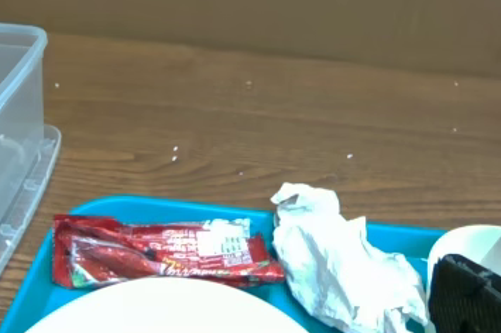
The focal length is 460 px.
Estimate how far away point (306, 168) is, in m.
0.407
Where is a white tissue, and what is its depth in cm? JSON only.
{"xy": [356, 285], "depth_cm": 24.7}
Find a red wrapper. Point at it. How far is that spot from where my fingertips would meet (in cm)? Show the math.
Where the fingertips would meet: at (211, 271), depth ~ 9.5 cm
Red wrapper: at (107, 251), depth ~ 27.9 cm
Ahead = object depth - fingertip depth = 27.9 - 9.5 = 18.4 cm
Right of the fingertips ~ -6.5 cm
Down from the fingertips ~ 5.3 cm
Total distance = sqrt(ahead**2 + right**2 + down**2) = sqrt(18.4**2 + (-6.5)**2 + 5.3**2) = 20.2 cm
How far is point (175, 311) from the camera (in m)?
0.257
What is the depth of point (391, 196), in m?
0.381
